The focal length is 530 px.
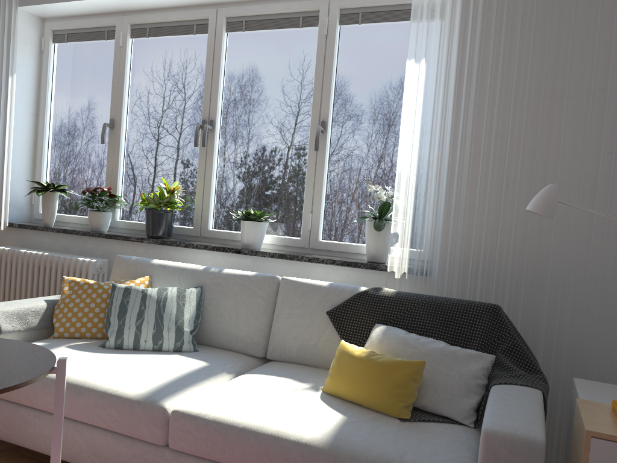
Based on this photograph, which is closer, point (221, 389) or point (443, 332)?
point (221, 389)

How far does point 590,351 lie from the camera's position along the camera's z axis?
2.33 metres

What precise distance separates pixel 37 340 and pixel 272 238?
53.9 inches

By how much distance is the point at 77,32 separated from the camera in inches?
151

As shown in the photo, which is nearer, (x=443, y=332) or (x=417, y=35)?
(x=443, y=332)

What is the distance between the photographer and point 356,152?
3079mm

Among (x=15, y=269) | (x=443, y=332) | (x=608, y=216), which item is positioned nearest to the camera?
(x=608, y=216)

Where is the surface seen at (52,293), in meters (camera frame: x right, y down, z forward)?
(-1.60, 0.33, 3.34)

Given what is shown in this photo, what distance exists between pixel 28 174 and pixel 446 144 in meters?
3.08

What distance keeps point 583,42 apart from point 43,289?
3.29m

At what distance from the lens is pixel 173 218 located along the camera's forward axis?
338 cm

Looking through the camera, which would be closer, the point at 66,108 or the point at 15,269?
the point at 15,269

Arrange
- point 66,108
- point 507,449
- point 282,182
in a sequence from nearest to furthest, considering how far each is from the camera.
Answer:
1. point 507,449
2. point 282,182
3. point 66,108

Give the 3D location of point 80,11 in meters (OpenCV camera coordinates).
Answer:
(-1.59, -1.60, 3.72)

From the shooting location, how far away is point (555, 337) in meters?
2.39

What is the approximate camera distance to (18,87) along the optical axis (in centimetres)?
383

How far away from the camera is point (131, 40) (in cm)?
368

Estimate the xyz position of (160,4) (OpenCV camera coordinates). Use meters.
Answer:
(-0.96, -1.54, 3.48)

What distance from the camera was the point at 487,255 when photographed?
251 cm

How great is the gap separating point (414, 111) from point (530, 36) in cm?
60

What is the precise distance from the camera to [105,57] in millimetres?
3779

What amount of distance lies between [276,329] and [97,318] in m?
0.89

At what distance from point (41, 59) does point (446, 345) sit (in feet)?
11.8
